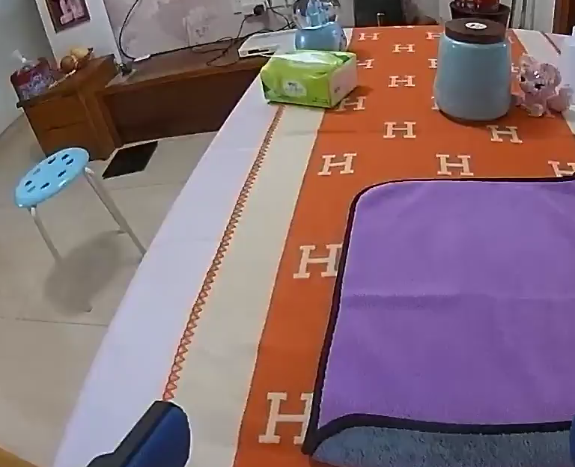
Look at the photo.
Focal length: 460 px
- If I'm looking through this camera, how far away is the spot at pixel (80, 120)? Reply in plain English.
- Estimated at 238.9 centimetres.
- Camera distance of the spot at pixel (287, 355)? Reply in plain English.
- I'd estimate 40.3 centimetres.
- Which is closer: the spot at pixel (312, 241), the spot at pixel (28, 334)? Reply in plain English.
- The spot at pixel (312, 241) is closer to the camera.
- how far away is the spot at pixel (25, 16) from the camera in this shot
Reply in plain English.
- That's 296.0 centimetres.
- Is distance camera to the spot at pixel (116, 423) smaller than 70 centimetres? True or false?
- True.
